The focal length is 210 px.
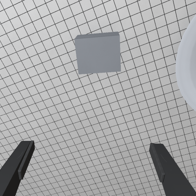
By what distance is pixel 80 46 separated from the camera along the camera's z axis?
260 mm

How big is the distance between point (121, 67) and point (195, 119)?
0.147 metres

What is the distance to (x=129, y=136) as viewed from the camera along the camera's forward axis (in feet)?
1.167

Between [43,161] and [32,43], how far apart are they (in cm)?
21.5

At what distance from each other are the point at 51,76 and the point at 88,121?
9.5 centimetres

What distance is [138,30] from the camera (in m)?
0.283

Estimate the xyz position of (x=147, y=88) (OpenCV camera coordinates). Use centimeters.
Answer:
(7.4, -1.5, 31.7)

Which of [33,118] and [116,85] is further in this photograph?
[33,118]

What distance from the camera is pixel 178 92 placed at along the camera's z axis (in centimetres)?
31.9

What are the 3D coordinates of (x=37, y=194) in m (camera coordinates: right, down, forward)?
(-0.122, 0.195, 0.422)

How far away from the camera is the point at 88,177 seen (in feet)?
1.304

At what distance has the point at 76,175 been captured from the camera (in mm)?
396

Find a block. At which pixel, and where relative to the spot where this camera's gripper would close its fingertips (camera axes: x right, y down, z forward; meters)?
[98, 52], offset (0.004, -0.083, 0.146)

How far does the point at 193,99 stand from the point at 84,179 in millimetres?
243

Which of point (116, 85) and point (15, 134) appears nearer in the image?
point (116, 85)

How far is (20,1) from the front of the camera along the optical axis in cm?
27.1

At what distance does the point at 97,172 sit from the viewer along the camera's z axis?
391 mm
